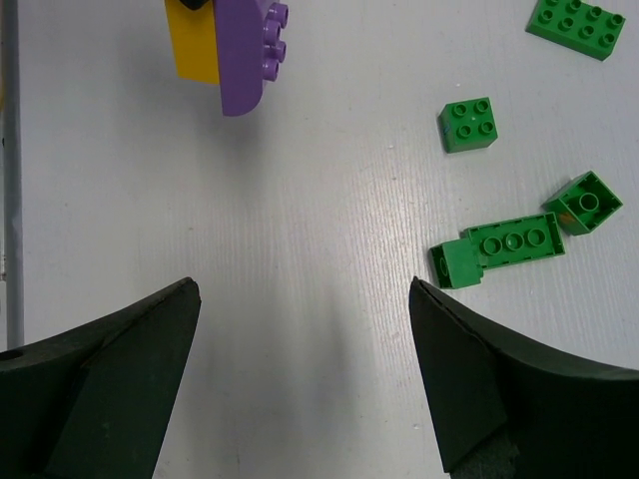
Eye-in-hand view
If the picture were rotated 90 degrees clockwise, would the rounded purple brick at (272,65) appear above or below the green brick at (584,204)? above
If this photo were mirrored side-to-side, on which side of centre would the green brick at (584,204) be: right or left? left
Going from the bottom of the image toward the top, which do you get to later: the rounded purple brick at (272,65) or the green brick at (584,204)? the rounded purple brick
